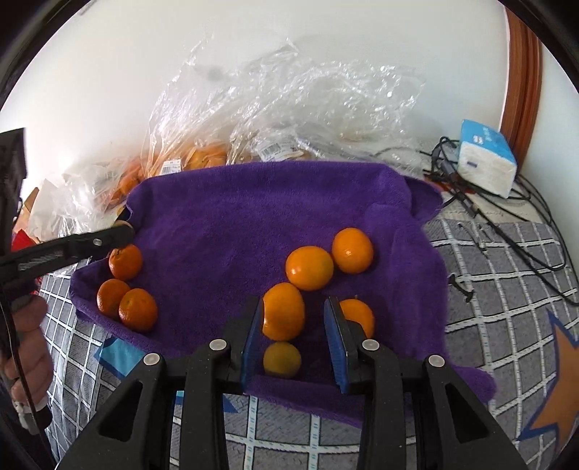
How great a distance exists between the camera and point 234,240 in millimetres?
209

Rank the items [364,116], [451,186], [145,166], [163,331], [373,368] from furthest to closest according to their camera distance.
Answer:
[145,166] → [364,116] → [451,186] → [163,331] → [373,368]

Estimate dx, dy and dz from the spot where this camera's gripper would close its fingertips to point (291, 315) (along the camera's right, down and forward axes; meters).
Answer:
(-0.003, 0.006, 0.003)

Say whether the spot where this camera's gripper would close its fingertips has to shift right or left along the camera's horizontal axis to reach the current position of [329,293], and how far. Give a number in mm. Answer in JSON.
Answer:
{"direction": "right", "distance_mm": 25}

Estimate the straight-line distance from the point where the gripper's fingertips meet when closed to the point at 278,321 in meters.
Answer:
0.01

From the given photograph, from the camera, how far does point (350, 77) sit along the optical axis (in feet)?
0.66

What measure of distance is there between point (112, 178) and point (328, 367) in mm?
421

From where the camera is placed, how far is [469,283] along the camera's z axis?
0.14 metres

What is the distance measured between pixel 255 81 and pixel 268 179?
17.2 cm

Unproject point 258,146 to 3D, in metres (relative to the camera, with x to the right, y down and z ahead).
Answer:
(-0.044, -0.124, 0.257)

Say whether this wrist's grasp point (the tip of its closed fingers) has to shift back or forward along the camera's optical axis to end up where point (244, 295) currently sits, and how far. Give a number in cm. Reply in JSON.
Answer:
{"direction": "forward", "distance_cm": 4.2}

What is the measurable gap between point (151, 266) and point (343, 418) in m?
0.22

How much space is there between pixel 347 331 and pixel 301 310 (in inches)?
2.20

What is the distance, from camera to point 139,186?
0.26 meters

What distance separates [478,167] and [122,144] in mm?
656

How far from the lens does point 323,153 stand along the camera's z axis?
9.52 inches

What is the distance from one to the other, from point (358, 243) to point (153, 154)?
1.196 ft

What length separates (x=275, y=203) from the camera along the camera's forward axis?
23.3 cm

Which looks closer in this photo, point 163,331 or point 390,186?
point 163,331

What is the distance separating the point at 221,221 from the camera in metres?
0.23

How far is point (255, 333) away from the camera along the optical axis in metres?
0.09

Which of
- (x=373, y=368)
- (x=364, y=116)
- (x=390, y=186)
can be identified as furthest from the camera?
(x=364, y=116)

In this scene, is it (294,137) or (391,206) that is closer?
(391,206)

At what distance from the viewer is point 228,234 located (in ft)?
0.71

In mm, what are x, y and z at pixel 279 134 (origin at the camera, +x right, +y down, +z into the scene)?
(-18, -139, 252)

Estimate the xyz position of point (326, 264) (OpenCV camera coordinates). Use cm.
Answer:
(2.2, 1.3, 15.2)

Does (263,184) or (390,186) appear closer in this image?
(390,186)
